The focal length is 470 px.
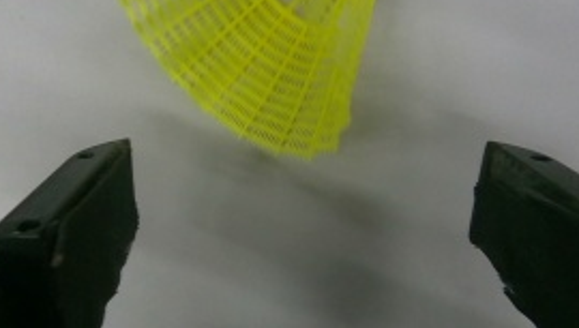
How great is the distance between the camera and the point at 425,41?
0.13 m

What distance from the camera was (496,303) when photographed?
0.425ft

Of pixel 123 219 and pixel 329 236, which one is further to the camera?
pixel 329 236

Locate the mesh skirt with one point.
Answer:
(264, 24)

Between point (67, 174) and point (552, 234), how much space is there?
0.08 metres

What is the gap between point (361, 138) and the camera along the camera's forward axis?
129 mm

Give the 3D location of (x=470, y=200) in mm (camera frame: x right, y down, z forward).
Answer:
(49, 10, 130)

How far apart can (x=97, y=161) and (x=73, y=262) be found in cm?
2.1

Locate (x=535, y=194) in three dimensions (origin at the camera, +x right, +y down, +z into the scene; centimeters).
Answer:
(4.1, 0.5, 8.1)

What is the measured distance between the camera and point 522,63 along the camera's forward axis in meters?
0.13

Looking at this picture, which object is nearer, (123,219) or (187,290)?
(123,219)

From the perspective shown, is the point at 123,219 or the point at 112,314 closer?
the point at 123,219

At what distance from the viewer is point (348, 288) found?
12.7 centimetres

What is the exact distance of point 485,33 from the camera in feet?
0.44

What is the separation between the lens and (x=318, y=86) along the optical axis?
0.414ft

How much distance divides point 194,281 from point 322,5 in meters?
0.08

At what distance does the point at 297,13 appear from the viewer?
0.13 metres
